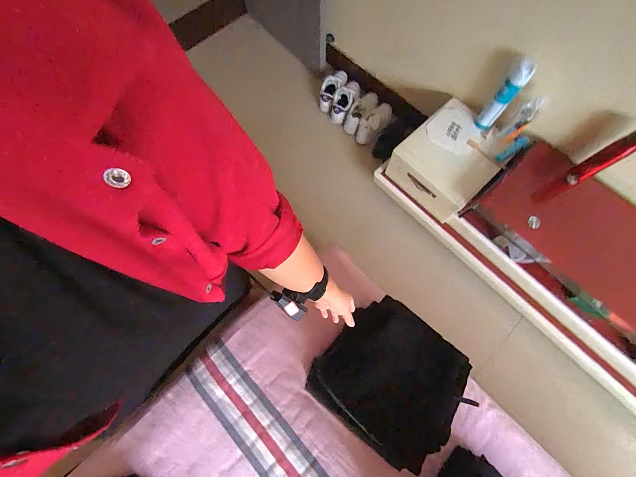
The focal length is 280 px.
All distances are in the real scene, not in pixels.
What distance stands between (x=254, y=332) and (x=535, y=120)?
3.921 feet

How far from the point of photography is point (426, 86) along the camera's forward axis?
134.4 centimetres

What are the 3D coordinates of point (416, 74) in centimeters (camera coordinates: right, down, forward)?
(46.8, -78.2, 132.0)

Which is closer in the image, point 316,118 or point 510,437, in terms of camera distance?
point 510,437

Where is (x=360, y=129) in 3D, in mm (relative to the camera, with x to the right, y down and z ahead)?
(225, -570, 1450)

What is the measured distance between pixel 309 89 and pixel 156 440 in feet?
5.30

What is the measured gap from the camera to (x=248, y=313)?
2.605ft

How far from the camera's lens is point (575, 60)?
85.9 cm

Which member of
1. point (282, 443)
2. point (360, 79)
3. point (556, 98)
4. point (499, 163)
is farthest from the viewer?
point (360, 79)

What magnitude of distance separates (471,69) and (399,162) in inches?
17.99

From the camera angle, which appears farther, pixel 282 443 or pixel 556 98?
pixel 556 98

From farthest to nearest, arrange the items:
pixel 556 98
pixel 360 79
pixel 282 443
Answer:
pixel 360 79
pixel 556 98
pixel 282 443

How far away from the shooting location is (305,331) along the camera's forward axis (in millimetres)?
771

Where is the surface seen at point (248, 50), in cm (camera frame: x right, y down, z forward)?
(-38.8, -105.1, 154.9)

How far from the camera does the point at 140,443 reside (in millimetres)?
700

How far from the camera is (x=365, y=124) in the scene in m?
1.38

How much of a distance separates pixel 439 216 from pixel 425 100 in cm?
62.6

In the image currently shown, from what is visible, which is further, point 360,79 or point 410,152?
point 360,79

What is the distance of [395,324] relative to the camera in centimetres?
70.9

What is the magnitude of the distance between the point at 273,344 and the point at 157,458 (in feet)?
1.26

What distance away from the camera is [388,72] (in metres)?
1.44

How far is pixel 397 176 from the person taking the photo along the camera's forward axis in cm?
122.9

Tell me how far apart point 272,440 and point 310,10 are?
180.1cm
